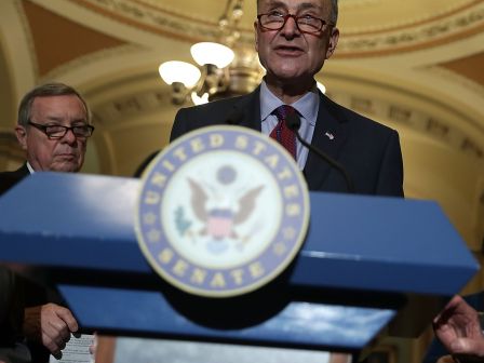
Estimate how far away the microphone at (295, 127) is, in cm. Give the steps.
Opposite edges: (288, 115), (352, 193)
Actual span across the line of sight ≈ 15.7 cm
Span in the image = √((352 - 288)² + (193 - 115)²) = 101 px
Focal length ≈ 880 px
Distance from the camera = focal length × actual span / span in the image = 880 × 15.7 / 101 = 136.8 cm
